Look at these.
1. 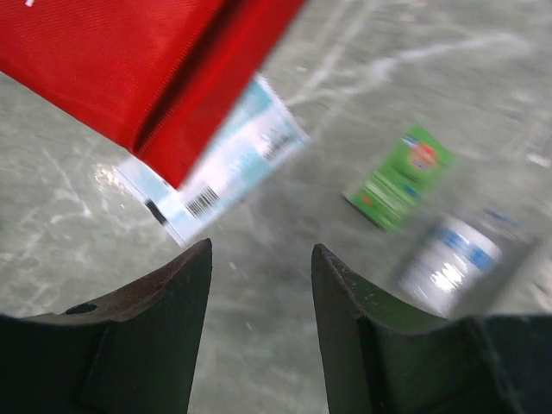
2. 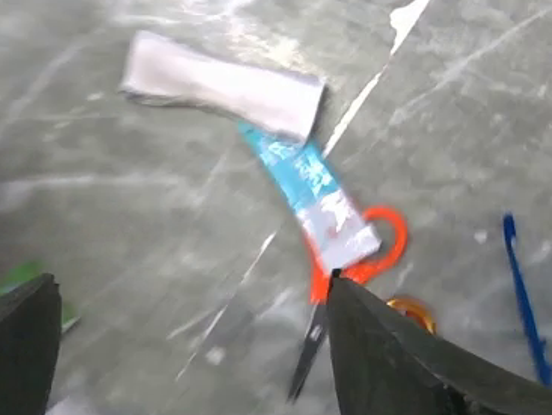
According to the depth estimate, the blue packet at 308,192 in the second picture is 24 cm from the camera.
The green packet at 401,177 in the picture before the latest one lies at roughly 19 cm from the camera.
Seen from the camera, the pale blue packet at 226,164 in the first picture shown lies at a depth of 20 cm.
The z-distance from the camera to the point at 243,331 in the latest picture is 26 cm.
